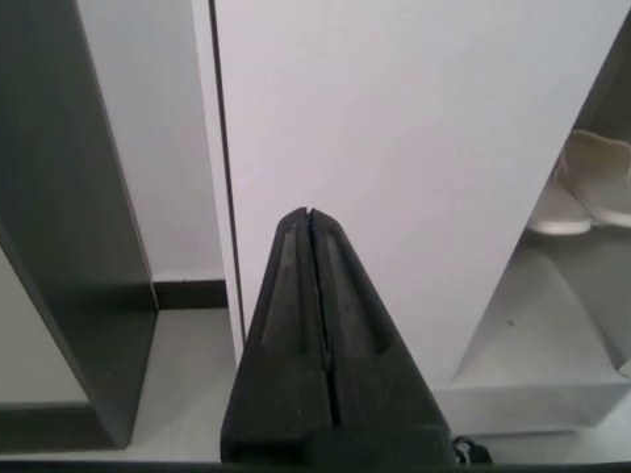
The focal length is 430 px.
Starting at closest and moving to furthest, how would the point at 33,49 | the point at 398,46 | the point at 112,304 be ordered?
the point at 398,46
the point at 33,49
the point at 112,304

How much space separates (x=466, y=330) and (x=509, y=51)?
0.840ft

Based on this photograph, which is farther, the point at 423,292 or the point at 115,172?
the point at 115,172

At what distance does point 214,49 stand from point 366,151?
11.2cm

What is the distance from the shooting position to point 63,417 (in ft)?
1.471

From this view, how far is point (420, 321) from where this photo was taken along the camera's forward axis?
40.5cm

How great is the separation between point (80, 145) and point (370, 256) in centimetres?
30.6

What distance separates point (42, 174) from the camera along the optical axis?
1.110 ft

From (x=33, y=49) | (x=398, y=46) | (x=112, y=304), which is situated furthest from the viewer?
(x=112, y=304)

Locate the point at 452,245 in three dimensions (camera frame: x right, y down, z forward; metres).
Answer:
(0.105, 0.007, 0.345)

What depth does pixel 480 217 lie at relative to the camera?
330mm

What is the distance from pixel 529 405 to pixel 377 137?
0.447 m

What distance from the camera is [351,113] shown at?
0.264 metres

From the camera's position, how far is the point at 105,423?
46.3cm

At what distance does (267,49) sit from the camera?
0.233 metres

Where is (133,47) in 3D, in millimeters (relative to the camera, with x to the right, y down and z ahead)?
(-192, -199, 439)

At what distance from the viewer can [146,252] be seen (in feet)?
2.035

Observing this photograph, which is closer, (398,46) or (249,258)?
(398,46)

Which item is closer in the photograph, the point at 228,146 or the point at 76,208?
the point at 228,146

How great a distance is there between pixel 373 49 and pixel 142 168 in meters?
0.384

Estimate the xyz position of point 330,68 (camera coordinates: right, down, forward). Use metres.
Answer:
(0.008, -0.094, 0.245)

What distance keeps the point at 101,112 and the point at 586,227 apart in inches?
19.58

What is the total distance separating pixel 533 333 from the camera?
548mm
